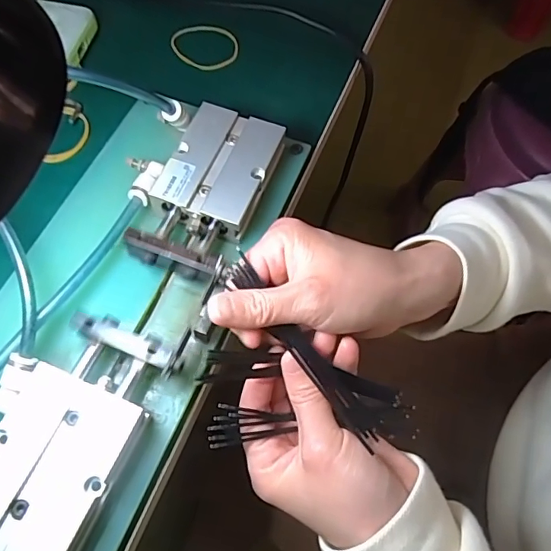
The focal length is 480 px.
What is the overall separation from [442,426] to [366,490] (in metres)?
0.339

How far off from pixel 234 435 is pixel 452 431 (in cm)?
35.5

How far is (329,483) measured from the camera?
8.46 inches

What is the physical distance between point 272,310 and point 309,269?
2.9 centimetres

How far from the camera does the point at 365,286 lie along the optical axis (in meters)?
0.230

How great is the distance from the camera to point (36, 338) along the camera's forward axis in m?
0.226

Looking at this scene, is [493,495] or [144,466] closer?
[144,466]

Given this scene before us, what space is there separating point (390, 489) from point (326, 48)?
0.296m

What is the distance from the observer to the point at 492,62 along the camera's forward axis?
1.721 metres

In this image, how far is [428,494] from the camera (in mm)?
224

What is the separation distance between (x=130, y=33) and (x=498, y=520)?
45.4 centimetres

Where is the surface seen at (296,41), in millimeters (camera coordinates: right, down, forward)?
(15, -170, 352)

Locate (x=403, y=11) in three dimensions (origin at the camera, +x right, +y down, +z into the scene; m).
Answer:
(0.436, -0.898, 1.661)

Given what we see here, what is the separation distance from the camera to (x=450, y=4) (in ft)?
5.310

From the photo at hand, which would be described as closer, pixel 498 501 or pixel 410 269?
pixel 410 269

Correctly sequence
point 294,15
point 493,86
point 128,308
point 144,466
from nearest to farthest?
point 144,466 < point 128,308 < point 294,15 < point 493,86

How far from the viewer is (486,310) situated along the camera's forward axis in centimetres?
28.5

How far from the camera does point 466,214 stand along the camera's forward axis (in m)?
0.280

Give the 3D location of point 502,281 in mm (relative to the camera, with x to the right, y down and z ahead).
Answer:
(126, 3, 269)

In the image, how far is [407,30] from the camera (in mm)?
1701

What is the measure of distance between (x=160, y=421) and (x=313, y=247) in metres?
0.114

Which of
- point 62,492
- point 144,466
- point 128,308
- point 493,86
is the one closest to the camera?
point 62,492

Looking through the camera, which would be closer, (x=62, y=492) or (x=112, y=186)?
(x=62, y=492)
